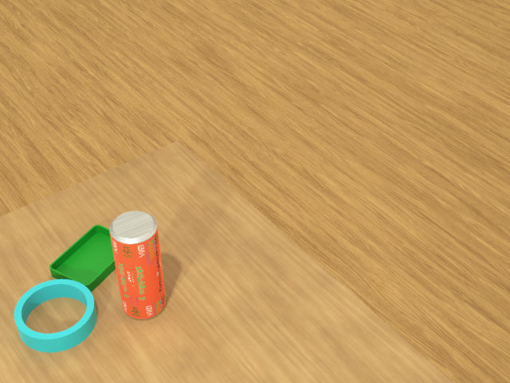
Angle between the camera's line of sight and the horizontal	40°
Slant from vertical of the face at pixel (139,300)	0°
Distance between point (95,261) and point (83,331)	13 cm
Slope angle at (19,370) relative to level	0°
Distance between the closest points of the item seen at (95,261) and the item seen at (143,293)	4 cm
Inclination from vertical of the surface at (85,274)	90°
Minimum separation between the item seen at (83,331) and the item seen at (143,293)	3 cm
